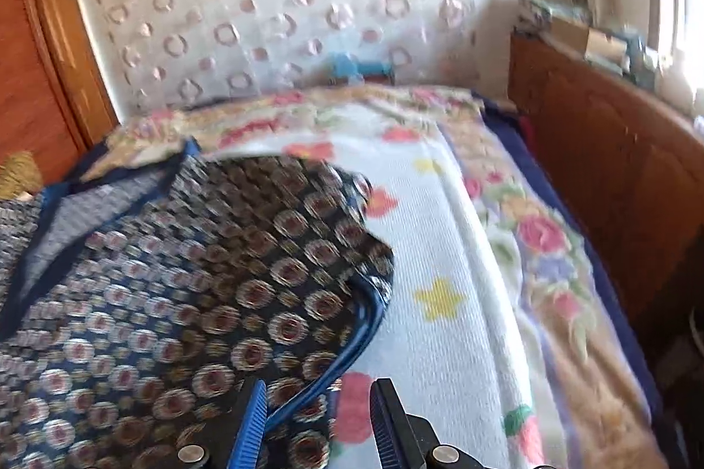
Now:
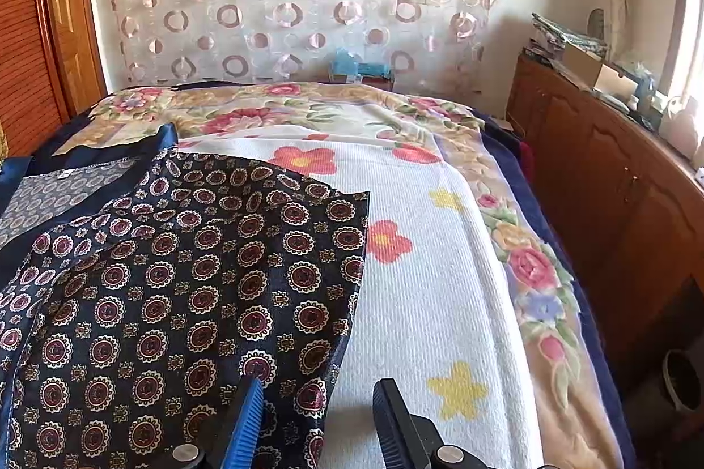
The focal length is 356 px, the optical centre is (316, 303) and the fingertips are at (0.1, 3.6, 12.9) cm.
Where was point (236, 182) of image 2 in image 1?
[253, 176]
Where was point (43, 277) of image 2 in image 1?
[101, 266]
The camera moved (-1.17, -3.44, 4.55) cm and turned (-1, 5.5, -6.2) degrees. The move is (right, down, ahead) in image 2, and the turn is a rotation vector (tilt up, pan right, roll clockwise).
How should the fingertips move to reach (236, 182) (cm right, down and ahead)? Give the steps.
Same point in image 1: (253, 176)
Lens distortion: too large to triangulate
Depth by eye ~ 20.5 cm
Right of the camera ~ -4.9 cm
Down from the camera ~ -7.4 cm
Offset = (right, down, depth) - fingertips = (-4.9, -7.4, 20.5) - (0.1, 3.6, 12.9) = (-5.0, -11.0, 7.6) cm
Between the fingers? no
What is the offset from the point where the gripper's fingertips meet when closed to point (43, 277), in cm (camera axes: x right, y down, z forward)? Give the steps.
Same point in image 1: (101, 266)
Lens distortion: too large to triangulate
Depth by eye ~ 15.8 cm
Right of the camera ~ -15.6 cm
Down from the camera ~ -1.5 cm
Offset = (right, down, depth) - fingertips = (-15.6, -1.5, 15.8) - (0.1, 3.6, 12.9) = (-15.7, -5.1, 2.9) cm
Between the fingers? no
